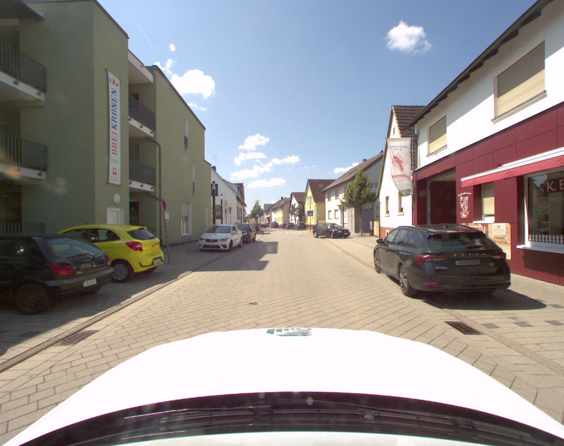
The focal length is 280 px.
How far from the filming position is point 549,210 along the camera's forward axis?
6.74m

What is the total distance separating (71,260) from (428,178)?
47.2 ft

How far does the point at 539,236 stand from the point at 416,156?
8.19 meters

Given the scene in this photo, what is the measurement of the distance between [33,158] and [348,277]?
12.8 meters

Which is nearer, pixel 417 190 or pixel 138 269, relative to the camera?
pixel 138 269

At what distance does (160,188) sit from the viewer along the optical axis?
16.1 m

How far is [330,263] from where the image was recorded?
10307 millimetres

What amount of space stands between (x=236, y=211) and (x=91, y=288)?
32.2 metres

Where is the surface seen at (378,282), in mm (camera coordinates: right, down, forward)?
(2488, 1524, 7199)

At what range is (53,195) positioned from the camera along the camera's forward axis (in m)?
11.2

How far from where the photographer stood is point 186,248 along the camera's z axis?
1662 centimetres

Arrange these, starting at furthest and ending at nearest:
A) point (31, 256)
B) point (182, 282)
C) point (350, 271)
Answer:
point (350, 271)
point (182, 282)
point (31, 256)

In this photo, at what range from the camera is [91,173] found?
36.3 ft

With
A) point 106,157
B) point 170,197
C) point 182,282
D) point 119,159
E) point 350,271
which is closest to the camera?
point 182,282

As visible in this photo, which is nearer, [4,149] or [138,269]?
[138,269]

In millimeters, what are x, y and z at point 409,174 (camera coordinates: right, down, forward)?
(6597, -2483, 14309)

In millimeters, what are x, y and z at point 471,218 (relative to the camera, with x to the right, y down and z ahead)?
(6454, -155, 9415)

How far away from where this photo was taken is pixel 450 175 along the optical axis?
12.5 metres

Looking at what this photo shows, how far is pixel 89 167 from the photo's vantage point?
11013mm

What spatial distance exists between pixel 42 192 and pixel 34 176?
0.73 meters

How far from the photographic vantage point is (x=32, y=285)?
4.88 meters

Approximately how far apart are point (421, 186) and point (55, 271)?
1458 centimetres

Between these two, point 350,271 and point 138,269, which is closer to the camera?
point 138,269
